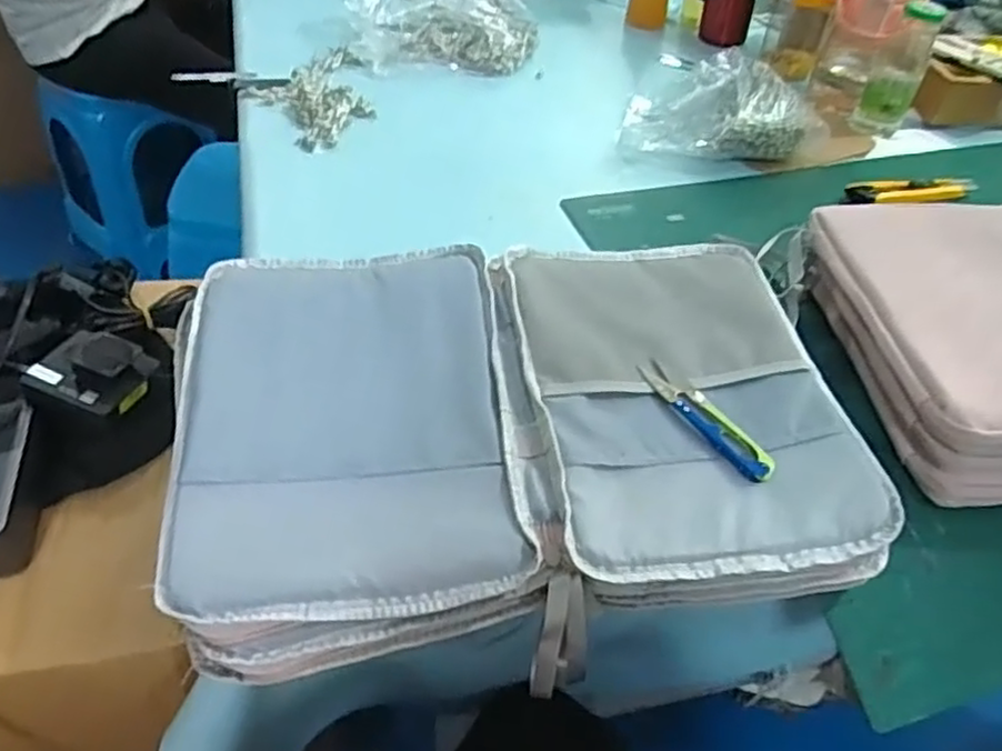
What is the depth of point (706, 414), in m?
0.523
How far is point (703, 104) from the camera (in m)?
0.920
